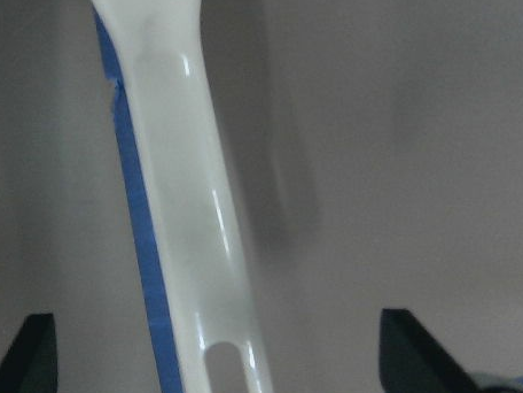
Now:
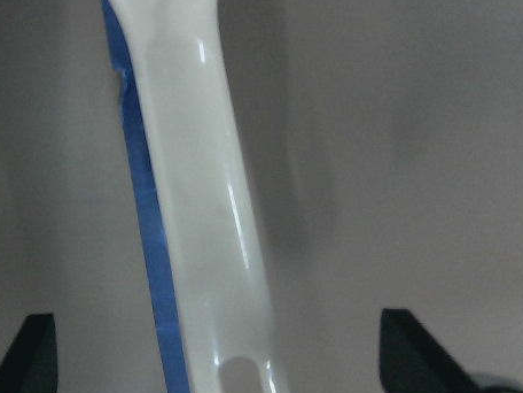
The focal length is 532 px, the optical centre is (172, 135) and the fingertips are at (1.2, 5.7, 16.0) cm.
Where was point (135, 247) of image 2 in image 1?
[128, 246]
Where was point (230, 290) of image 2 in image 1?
[213, 279]
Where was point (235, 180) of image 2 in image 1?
[218, 181]
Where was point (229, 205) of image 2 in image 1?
[213, 202]
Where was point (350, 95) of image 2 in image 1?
[332, 100]
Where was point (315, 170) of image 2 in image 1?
[299, 174]
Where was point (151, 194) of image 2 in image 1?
[142, 195]
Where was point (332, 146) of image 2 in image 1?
[315, 150]
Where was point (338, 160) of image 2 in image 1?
[321, 163]
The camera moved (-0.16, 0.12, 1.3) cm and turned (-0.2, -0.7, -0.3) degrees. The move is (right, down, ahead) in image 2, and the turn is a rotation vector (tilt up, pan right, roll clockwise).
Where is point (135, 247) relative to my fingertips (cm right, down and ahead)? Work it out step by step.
Same point in image 1: (128, 246)
Lens distortion: small
Corrected for the turn = (128, 246) rotated by (0.2, 0.7, 0.3) degrees = (134, 244)
Shift in y = 244 - 247 = -3 px, too small to triangulate
Depth by eye ≈ 21.5 cm
Right of the camera = (x - centre x) × depth / focal length = (135 - 172) × 21.5 / 532 = -1.5 cm
Down from the camera = (y - centre y) × depth / focal length = (247 - 135) × 21.5 / 532 = 4.5 cm
Offset = (right, down, depth) - fingertips = (-1.5, 4.5, 21.5) - (1.2, 5.7, 16.0) = (-2.7, -1.2, 5.5) cm
If I closed now, would that point be between the fingertips? no
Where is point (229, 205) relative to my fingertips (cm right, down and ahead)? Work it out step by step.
Same point in image 1: (213, 202)
Lens distortion: small
Corrected for the turn = (213, 202) rotated by (0.2, 0.7, 0.3) degrees = (219, 200)
Shift in x = 219 - 229 = -10 px
Pixels from centre = 219 - 172 = 47 px
Depth = (focal length × move right - pixels from centre × move ahead) / shift = (532 × (-0.16) - 47 × 1.3) / (-10) = (-85.12 - 61.1) / (-10) = -146.22 / (-10) = 14.6 cm
Right of the camera = (x - centre x) × depth / focal length = (229 - 172) × 14.6 / 532 = 1.6 cm
Down from the camera = (y - centre y) × depth / focal length = (205 - 135) × 14.6 / 532 = 1.9 cm
Offset = (right, down, depth) - fingertips = (1.6, 1.9, 14.6) - (1.2, 5.7, 16.0) = (0.4, -3.8, -1.4) cm
If I closed now, would that point be between the fingertips? no
